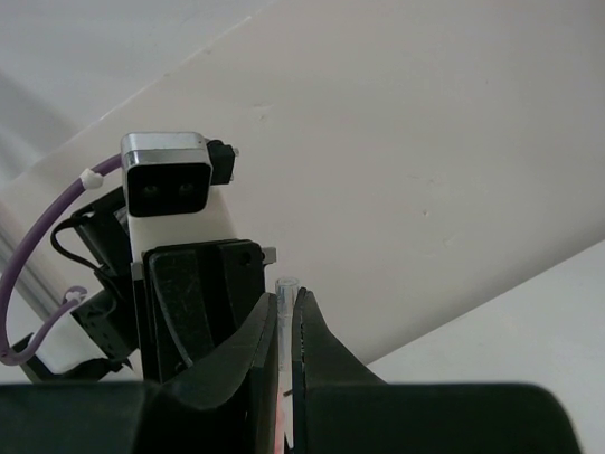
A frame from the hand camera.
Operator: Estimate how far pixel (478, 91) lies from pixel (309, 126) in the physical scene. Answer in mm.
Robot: 254 mm
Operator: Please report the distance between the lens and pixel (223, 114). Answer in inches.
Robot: 26.2 in
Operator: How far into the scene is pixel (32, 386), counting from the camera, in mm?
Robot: 34 mm
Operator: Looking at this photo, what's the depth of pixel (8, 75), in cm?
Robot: 68.8 cm
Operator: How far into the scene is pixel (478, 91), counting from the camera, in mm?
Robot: 653 mm
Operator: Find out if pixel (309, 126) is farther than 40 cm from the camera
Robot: Yep
